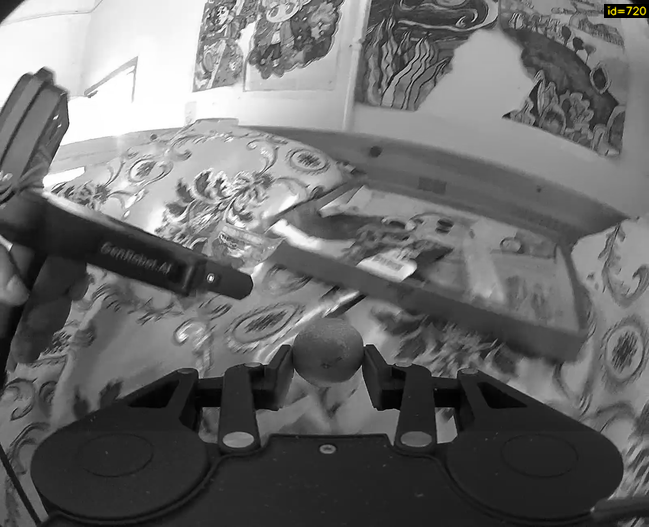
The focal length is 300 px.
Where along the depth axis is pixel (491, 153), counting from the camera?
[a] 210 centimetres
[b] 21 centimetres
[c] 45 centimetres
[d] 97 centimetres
[c] 45 centimetres
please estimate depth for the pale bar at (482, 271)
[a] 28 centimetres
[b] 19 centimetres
[a] 28 centimetres
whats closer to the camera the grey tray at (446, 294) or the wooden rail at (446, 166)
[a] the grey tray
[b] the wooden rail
[a] the grey tray
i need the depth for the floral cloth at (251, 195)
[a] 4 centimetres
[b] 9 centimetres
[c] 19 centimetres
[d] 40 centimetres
[d] 40 centimetres
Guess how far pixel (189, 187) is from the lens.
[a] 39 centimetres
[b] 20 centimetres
[a] 39 centimetres
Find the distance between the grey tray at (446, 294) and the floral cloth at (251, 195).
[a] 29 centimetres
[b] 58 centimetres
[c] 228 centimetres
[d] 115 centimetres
[a] 29 centimetres
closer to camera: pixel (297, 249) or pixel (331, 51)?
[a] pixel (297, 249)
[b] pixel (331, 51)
[a] pixel (297, 249)
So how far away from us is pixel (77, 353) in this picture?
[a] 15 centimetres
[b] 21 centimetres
[b] 21 centimetres
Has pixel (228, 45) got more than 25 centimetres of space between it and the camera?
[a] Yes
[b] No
[a] Yes
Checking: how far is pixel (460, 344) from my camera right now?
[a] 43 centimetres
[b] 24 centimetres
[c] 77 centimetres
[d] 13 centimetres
[b] 24 centimetres
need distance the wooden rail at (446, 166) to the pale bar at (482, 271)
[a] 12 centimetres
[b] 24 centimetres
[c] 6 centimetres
[b] 24 centimetres
